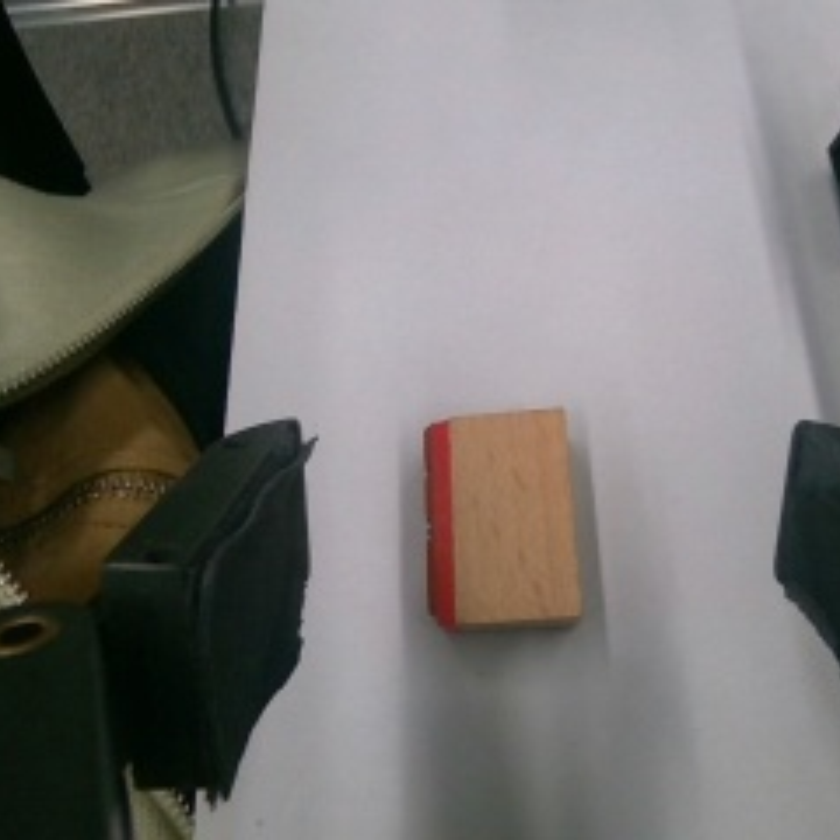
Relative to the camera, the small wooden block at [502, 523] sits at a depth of 12.5 centimeters.
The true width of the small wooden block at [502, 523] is 2.4 centimeters.
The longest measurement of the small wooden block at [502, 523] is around 3.5 centimeters.
